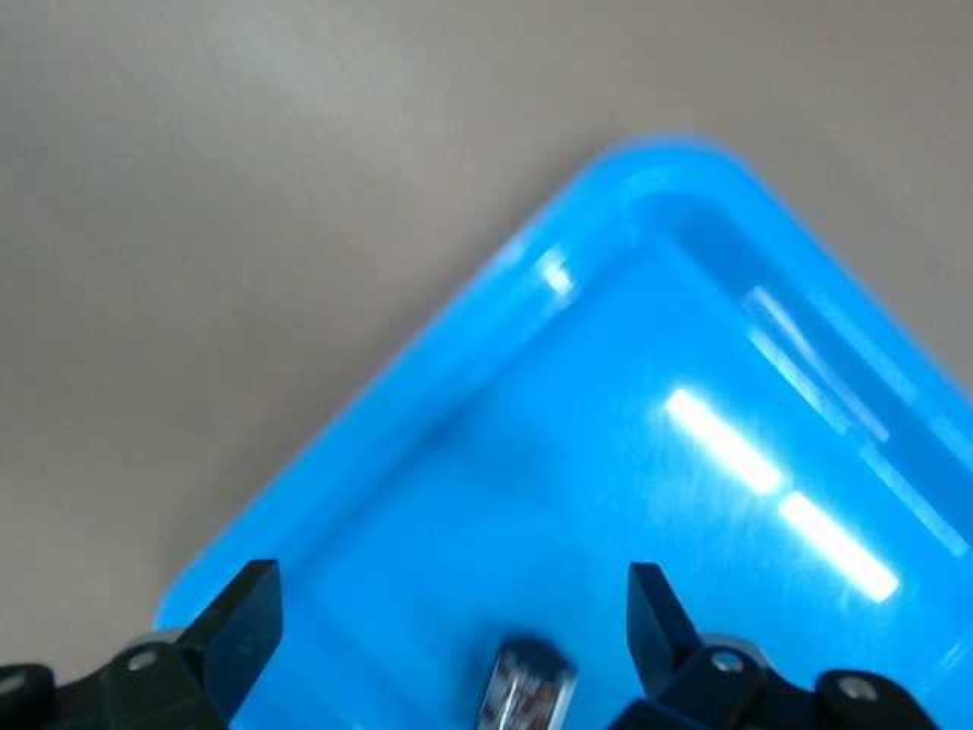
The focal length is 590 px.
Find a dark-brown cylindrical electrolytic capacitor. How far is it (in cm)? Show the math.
Location: (532, 683)
Edge pixels: (491, 679), (567, 702)
Size in the image = √((567 − 491)² + (702 − 679)²) = 79 px
Real size ≈ 2.6 cm
Depth = focal length × real size ÷ size in the image = 590 × 2.6 ÷ 79 = 19.4 cm
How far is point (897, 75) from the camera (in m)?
0.206
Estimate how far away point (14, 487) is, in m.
0.230
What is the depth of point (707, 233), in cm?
19.8
